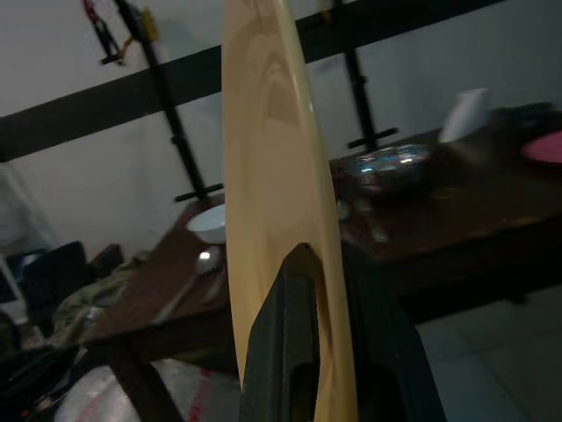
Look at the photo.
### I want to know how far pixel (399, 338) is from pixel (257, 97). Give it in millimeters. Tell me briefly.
roughly 117 mm

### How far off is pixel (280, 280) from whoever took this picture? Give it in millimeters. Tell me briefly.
Approximately 84 mm.

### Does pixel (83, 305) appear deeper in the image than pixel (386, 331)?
yep

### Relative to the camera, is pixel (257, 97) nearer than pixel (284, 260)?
nope

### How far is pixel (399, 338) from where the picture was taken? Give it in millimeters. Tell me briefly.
I'd say 69 mm.

